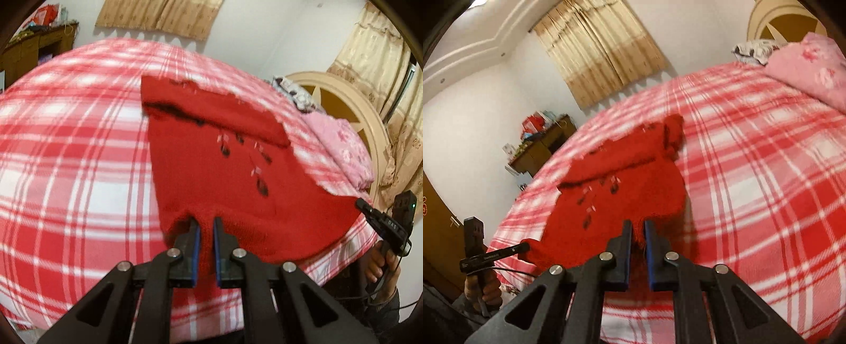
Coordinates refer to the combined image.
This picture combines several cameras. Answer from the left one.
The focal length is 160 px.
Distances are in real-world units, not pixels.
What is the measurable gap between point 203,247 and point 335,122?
3.582ft

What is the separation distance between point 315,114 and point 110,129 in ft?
3.418

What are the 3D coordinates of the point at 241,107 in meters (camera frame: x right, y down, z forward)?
(0.092, -0.189, 0.386)

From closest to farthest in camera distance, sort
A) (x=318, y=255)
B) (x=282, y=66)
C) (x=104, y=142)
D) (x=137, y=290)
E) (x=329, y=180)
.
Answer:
1. (x=137, y=290)
2. (x=104, y=142)
3. (x=318, y=255)
4. (x=329, y=180)
5. (x=282, y=66)

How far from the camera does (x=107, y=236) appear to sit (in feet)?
0.418

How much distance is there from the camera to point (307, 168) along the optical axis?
0.381 meters

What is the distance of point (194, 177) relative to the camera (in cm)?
20.3

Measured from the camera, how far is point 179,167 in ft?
0.668

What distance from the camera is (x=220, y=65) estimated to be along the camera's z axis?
90.3 centimetres

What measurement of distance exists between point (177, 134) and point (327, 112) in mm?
1399

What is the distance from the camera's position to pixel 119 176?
16.5cm

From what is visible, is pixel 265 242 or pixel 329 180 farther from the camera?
pixel 329 180

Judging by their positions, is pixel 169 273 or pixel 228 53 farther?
pixel 228 53

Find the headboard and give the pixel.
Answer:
(341,106)

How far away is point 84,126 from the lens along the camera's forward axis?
18.2 cm

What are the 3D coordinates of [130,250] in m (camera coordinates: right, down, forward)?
(-0.072, 0.066, 0.130)

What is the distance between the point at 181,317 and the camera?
108 millimetres

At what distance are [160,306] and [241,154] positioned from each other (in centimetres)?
25.8
